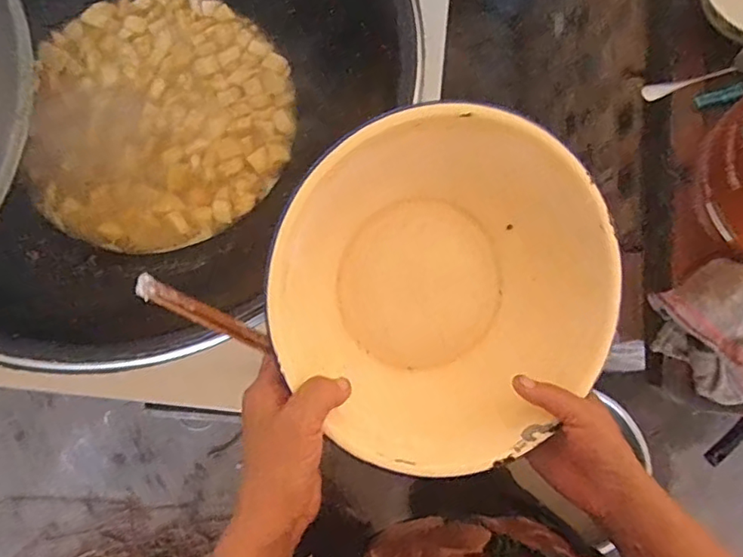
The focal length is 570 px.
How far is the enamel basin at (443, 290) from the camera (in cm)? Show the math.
Opposite edges: (443, 101), (443, 478)
Real size ≈ 28.0 cm
Size in the image = 478 - 101 = 377 px
Depth = focal length * real size / size in the image = 570 * 28.0 / 377 = 42.3 cm
